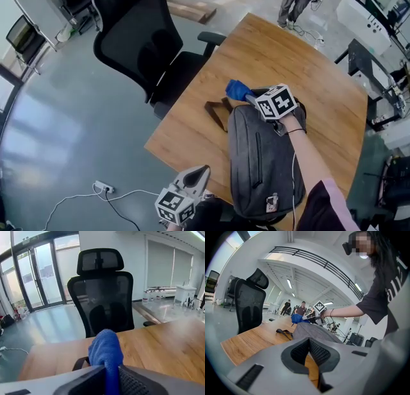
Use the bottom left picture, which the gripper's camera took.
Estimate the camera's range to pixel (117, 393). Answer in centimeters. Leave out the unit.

7.9

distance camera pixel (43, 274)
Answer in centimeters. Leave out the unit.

294.5

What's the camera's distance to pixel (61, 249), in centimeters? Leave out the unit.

269.8

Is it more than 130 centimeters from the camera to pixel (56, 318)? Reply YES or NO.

YES

